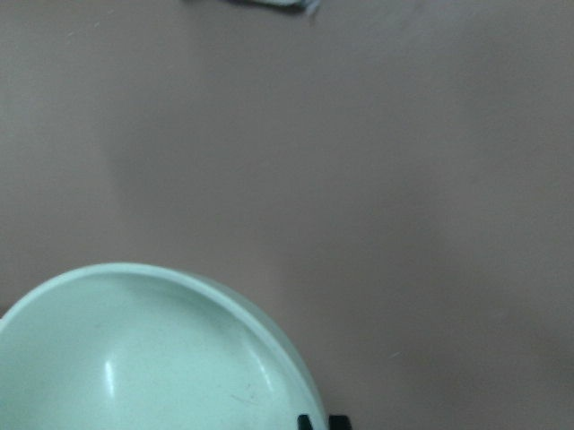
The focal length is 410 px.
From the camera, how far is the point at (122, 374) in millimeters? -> 189 mm
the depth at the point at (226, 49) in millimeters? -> 308 mm
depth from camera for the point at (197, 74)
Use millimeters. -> 317 mm
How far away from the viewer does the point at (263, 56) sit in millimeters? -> 301 mm
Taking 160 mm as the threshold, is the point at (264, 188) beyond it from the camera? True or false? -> true
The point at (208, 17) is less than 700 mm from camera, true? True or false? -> true
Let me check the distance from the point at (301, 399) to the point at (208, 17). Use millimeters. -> 269 mm
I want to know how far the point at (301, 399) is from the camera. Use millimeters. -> 179 mm
